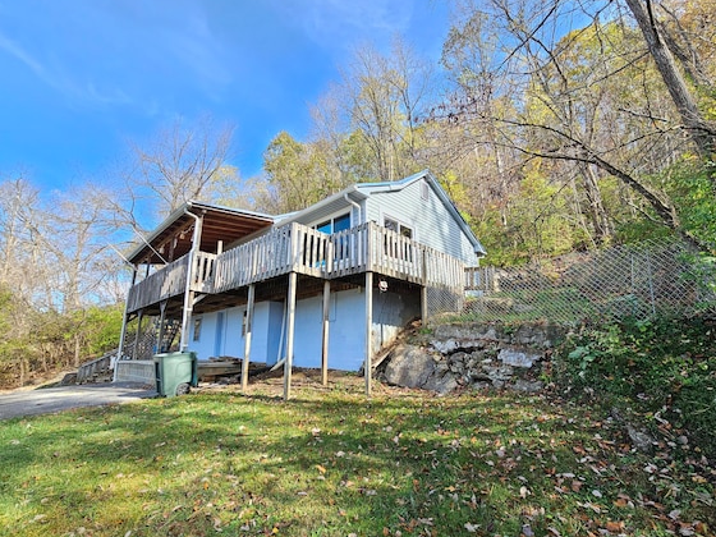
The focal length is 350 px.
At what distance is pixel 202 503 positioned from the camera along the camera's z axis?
3.53 m

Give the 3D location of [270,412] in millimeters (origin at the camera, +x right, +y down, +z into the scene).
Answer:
(-1621, 2685, 6557)

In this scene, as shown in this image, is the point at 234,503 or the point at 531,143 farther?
the point at 531,143

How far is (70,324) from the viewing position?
19.2 metres

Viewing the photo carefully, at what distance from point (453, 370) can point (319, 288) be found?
5.21m

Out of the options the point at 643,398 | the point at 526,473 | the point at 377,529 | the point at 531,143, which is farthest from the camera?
the point at 531,143

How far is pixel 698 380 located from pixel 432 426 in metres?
3.54

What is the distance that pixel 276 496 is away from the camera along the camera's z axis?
3.59 meters

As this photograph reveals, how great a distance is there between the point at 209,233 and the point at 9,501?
1183cm

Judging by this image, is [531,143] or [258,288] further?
[258,288]

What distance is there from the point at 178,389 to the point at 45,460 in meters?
4.20

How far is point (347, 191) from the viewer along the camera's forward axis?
1073 centimetres

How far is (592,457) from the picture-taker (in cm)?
399

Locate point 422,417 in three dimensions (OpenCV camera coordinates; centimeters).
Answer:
(106, 243, 566)

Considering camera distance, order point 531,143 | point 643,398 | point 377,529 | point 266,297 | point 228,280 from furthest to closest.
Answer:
point 266,297 > point 228,280 > point 531,143 > point 643,398 > point 377,529

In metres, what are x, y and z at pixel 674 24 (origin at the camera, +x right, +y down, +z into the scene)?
(5.61, -4.30, 6.09)

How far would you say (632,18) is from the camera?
222 inches

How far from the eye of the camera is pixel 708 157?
4.55m

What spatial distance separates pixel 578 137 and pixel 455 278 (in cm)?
570

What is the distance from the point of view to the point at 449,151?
20.2 ft

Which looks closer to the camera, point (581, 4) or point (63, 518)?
point (63, 518)

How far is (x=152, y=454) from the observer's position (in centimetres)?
476

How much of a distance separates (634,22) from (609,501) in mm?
7291
